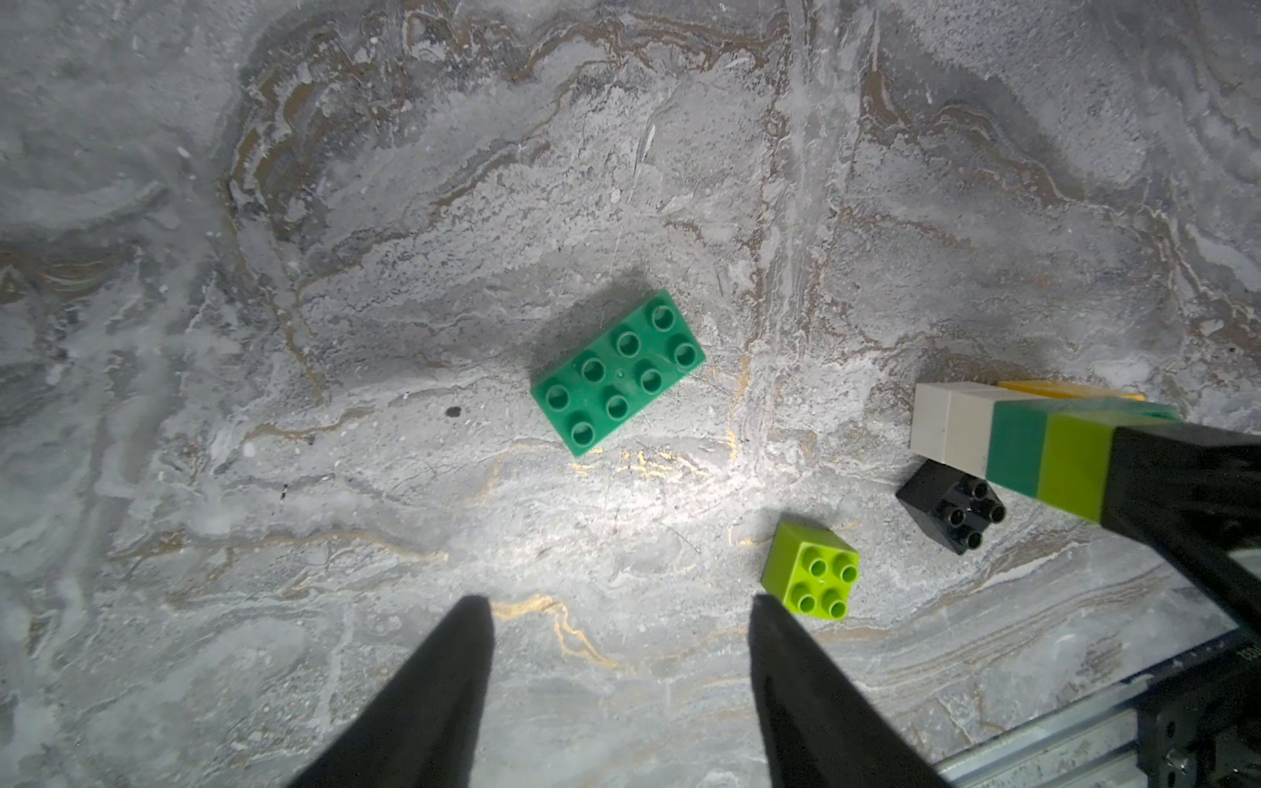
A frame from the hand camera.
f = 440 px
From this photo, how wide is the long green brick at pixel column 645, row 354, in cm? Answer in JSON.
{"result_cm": 3.1}

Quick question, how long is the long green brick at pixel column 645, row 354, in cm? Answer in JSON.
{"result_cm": 6.3}

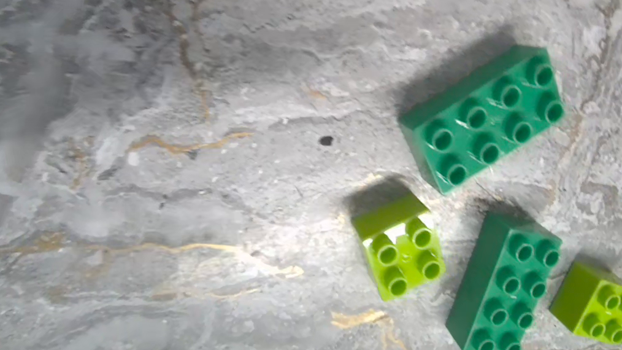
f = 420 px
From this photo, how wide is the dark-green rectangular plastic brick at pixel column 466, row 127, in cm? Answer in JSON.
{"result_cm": 3.4}

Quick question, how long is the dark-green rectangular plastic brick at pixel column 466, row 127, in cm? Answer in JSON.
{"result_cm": 6.2}

